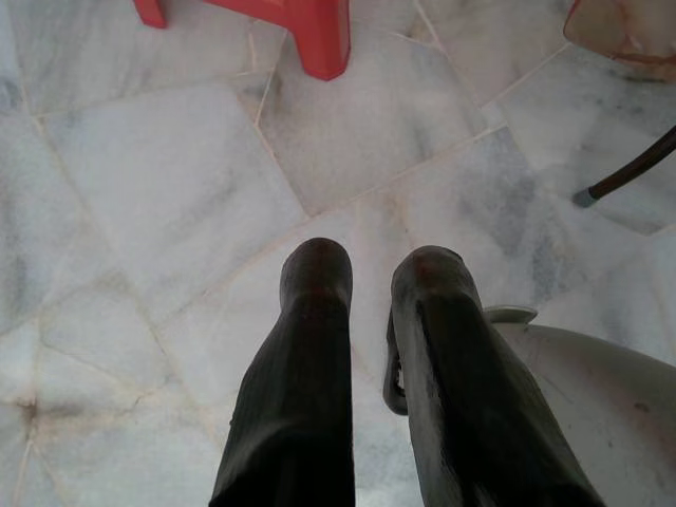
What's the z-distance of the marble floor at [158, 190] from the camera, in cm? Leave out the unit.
67.0
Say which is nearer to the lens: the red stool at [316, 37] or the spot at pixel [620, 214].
red stool at [316, 37]
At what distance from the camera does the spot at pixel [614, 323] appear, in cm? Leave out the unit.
65.1
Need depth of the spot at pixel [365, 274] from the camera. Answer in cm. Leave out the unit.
65.7
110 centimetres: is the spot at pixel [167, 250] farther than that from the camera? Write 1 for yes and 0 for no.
0
